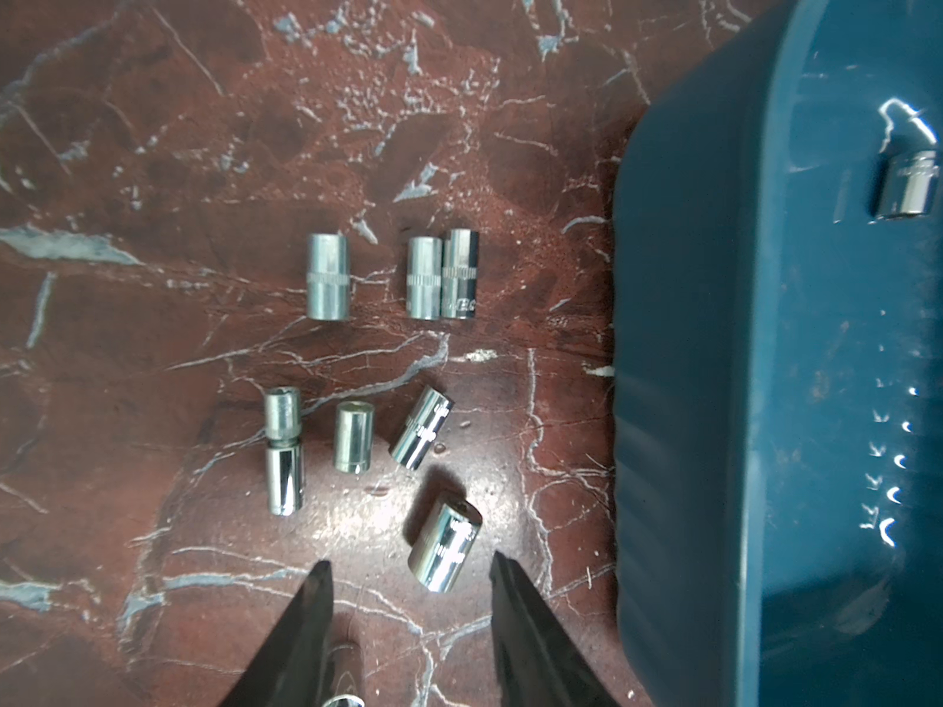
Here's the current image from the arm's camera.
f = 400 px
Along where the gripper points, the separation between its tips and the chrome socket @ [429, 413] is 0.044 m.
